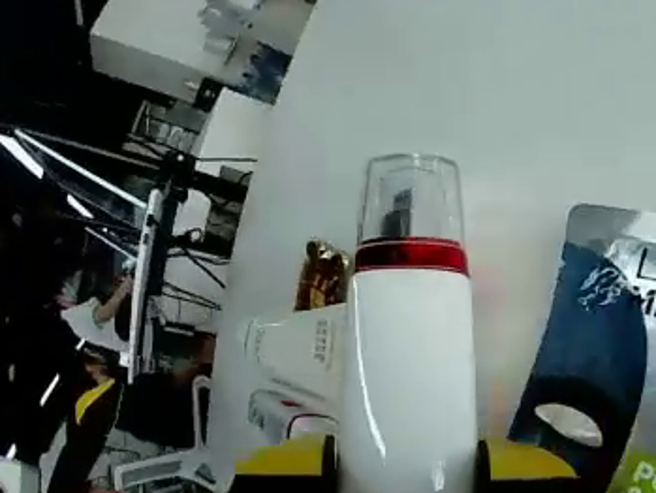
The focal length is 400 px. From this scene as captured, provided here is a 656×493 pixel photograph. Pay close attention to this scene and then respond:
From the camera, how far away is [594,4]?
0.379 feet

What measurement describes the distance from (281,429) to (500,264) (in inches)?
5.97

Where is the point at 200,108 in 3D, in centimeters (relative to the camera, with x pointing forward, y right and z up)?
(467.4, -168.6, 173.5)

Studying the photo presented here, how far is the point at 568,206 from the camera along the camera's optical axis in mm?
114

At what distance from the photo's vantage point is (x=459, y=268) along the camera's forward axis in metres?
0.103

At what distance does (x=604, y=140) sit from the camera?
10.5 cm

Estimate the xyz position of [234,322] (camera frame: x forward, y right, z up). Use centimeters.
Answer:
(46.4, -11.6, -8.9)

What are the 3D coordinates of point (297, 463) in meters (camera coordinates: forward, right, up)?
(0.088, -0.010, -0.053)

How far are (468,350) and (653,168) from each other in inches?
3.10

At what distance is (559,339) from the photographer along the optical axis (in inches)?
4.02

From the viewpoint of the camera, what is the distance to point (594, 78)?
112mm

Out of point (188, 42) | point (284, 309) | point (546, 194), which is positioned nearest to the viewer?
point (546, 194)

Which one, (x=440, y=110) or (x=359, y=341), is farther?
(x=440, y=110)

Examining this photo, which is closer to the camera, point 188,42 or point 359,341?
point 359,341

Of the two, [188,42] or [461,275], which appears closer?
[461,275]

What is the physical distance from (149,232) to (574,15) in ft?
1.700

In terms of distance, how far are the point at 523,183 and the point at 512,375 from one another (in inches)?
2.81

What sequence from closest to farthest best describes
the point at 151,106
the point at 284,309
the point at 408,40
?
1. the point at 408,40
2. the point at 284,309
3. the point at 151,106

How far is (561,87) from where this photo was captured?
0.127 metres

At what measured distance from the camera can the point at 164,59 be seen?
12.602ft

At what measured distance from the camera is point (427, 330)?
0.095 meters

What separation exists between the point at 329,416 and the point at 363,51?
0.294 meters

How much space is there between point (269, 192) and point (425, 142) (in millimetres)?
278
